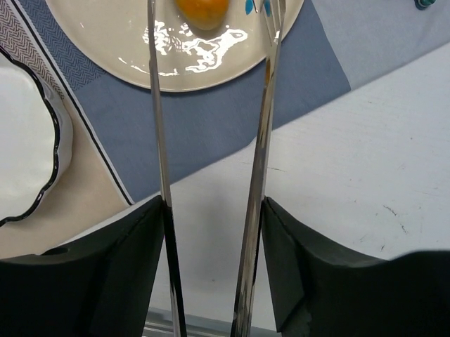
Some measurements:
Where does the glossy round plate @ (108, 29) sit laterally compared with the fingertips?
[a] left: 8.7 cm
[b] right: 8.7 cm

a

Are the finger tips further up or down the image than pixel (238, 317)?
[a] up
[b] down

a

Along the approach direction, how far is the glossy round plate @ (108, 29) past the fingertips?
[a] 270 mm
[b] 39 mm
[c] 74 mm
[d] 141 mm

d

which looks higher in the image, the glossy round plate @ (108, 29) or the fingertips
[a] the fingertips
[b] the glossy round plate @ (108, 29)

b

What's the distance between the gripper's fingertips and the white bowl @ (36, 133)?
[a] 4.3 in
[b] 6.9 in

b

